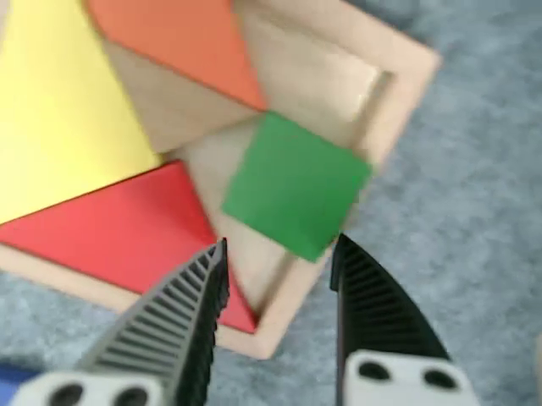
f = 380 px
How far off is point [453, 103] from whoever took this picture? I need it in centimetres. -> 12 cm
the depth at point [530, 177]? I need it in centimetres. -> 13 cm
What is the distance between the camera and point [352, 249]? I need it in centimetres. -> 12 cm
Depth of point [297, 156] from the viewer? I need it in centimetres. -> 11 cm
Along the viewing direction, how far away is point [295, 76]? I need it in centimetres. -> 12 cm
How far away from the viewer does point [141, 203] sit? I need it in centimetres. -> 12 cm
What's the length of the vector from point [352, 249] to point [141, 203]? I need it in centimetres. -> 7 cm
